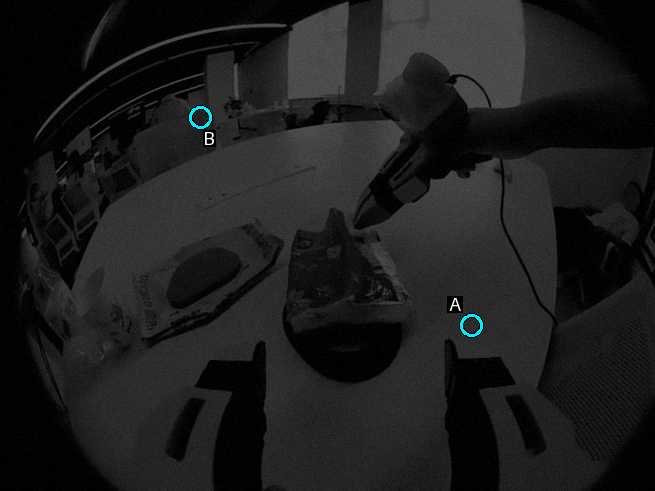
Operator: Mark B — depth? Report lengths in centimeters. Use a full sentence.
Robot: The estimated depth of mark B from the camera is 79.0 cm.
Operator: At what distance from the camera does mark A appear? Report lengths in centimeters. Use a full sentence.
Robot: In camera coordinates, mark A has a depth of 19.4 cm.
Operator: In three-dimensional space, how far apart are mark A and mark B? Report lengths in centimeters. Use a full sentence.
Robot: The segment joining mark A and mark B has a length of 136.4 cm.
